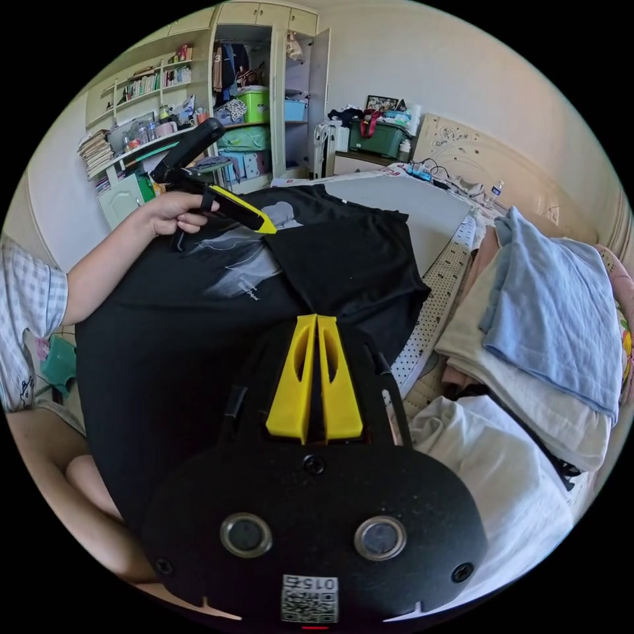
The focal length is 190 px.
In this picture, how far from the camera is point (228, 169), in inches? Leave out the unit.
80.0
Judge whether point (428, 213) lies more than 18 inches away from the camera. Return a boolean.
True
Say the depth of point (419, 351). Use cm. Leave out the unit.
28.8
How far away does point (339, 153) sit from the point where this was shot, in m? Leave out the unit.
1.910
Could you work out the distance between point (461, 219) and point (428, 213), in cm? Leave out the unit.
27.7
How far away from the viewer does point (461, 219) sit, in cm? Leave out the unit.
74.8
